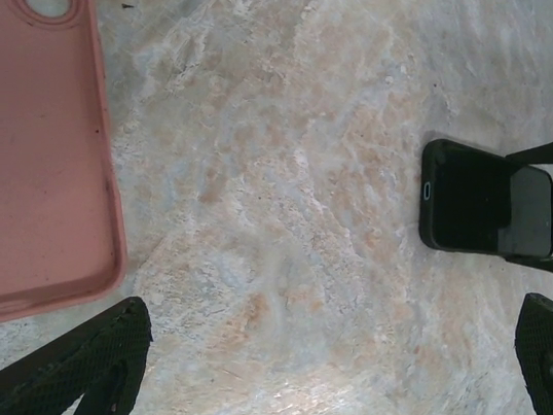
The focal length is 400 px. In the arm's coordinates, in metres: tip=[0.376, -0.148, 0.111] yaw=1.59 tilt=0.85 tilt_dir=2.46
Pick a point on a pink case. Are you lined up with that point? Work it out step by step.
Pink case: pixel (51, 126)
Where the gripper would land if it went straight down: (195, 278)
Error right in the image: about -0.058 m
Error up in the image: about 0.060 m
Image right, in the arm's axes = (cos(yaw), sin(yaw)) = (cos(1.59), sin(1.59)) = (-0.019, 1.000)
Image up, in the arm's axes = (-sin(yaw), cos(yaw)) = (-1.000, -0.019)
Move = error right * image right + error up * image up = -0.058 * (-0.019, 1.000) + 0.060 * (-1.000, -0.019) = (-0.059, -0.059) m
New position = tip + move = (0.376, -0.148) + (-0.059, -0.059) = (0.317, -0.207) m
Length of the move = sqrt((-0.059)^2 + (-0.059)^2) = 0.083 m
Lined up (within 0.02 m)? 0.083 >= 0.02, so no
